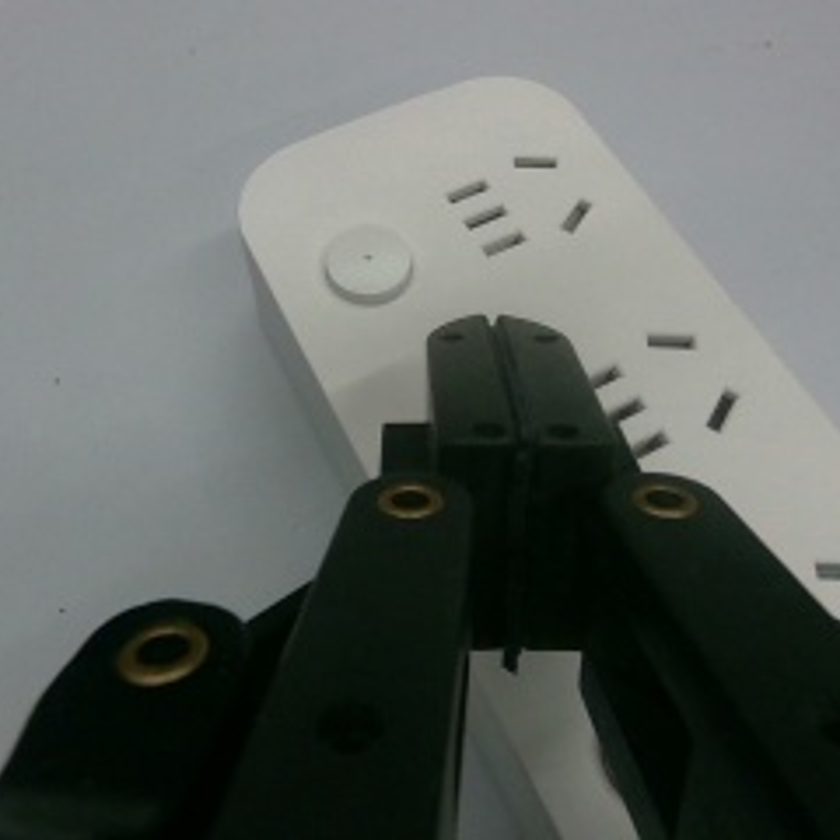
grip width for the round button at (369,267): 1.4cm
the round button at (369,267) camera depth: 12.4cm
